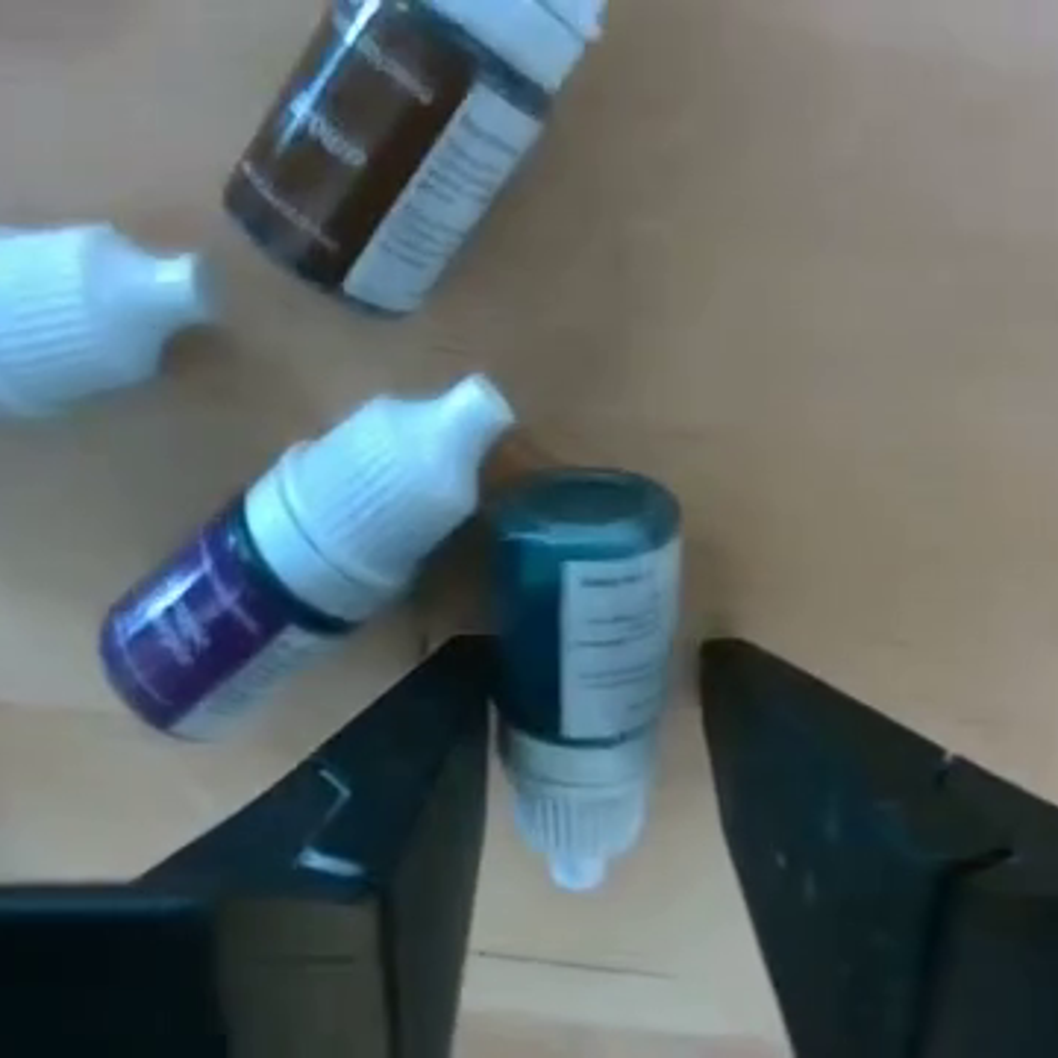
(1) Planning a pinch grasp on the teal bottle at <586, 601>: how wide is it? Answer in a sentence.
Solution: It measures about 0.7 inches.
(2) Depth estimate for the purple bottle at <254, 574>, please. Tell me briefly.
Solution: Depth: 3.5 inches.
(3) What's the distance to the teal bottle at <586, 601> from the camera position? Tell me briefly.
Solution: Close to 3.5 inches.
